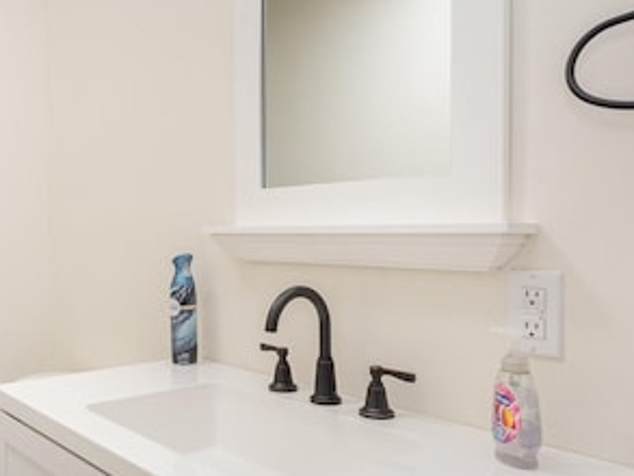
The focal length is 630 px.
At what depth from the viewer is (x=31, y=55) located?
2085 mm

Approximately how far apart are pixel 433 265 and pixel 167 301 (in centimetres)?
82

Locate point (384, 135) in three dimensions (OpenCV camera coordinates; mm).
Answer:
(109, -187, 1211)

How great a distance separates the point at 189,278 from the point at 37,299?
0.93 metres

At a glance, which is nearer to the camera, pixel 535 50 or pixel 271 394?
pixel 535 50

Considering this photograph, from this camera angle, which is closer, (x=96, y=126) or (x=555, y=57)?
(x=555, y=57)

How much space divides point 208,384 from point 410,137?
2.10 feet

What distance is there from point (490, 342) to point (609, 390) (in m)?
0.17

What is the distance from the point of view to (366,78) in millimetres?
1256

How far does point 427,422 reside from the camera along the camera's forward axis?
3.70 feet

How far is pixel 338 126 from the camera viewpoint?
4.21ft

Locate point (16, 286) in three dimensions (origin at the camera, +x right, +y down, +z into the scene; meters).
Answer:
(-1.05, 0.17, 2.03)

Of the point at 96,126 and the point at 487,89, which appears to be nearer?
the point at 487,89

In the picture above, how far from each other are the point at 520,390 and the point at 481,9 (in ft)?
1.89

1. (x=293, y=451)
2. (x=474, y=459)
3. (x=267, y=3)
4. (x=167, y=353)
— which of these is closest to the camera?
(x=474, y=459)

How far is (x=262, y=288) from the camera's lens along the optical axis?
1.41 m

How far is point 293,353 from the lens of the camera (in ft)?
4.45

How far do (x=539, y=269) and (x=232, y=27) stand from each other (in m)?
0.85

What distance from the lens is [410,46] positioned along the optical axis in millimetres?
1186

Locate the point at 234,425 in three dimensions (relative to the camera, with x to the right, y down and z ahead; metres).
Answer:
(-0.17, 0.38, 1.26)

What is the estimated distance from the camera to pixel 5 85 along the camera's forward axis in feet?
6.60

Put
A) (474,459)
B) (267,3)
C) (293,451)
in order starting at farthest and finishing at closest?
(267,3), (293,451), (474,459)

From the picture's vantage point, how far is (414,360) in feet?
3.84
